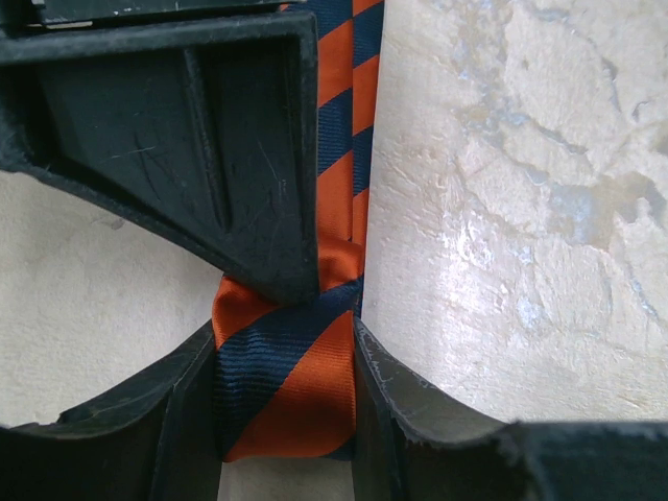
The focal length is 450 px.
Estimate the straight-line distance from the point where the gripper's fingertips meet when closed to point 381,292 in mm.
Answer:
36

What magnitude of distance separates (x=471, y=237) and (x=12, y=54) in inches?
5.77

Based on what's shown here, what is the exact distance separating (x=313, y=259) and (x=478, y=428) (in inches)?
2.39

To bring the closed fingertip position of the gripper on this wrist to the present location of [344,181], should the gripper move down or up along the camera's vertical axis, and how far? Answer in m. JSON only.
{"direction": "up", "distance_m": 0.049}

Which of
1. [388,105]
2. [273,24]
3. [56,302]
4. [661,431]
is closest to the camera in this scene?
[661,431]

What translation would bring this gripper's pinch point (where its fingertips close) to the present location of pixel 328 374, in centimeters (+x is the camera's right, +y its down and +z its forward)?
(1.3, 0.5, -3.7)

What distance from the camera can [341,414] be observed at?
11.2cm

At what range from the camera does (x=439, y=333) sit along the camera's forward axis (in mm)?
160

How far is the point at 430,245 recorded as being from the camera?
0.552 ft

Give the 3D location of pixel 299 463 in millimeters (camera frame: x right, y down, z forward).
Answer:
(-11, 69, 145)

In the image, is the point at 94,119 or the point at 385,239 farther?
the point at 385,239

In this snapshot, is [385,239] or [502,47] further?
[502,47]

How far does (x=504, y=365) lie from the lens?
0.160 metres

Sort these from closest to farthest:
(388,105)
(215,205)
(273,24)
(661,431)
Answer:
(661,431) < (273,24) < (215,205) < (388,105)

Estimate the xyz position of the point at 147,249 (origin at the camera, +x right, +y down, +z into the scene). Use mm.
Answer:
(-67, 0, 158)

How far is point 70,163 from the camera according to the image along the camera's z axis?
8.8 cm

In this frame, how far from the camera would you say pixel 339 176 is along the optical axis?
154 millimetres

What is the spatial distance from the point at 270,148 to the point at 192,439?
6.0 centimetres

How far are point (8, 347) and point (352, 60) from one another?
162mm

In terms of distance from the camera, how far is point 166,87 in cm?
8.2

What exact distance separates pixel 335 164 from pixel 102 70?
0.088 metres

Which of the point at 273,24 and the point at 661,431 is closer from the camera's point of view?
the point at 661,431

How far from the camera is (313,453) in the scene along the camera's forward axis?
11.7cm

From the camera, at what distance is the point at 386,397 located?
8.4cm

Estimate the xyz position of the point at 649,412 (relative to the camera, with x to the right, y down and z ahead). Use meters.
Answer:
(0.109, 0.056, 0.160)

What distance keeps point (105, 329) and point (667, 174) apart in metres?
0.221

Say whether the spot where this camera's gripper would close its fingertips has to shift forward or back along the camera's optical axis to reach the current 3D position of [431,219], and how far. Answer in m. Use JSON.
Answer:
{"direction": "forward", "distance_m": 0.023}
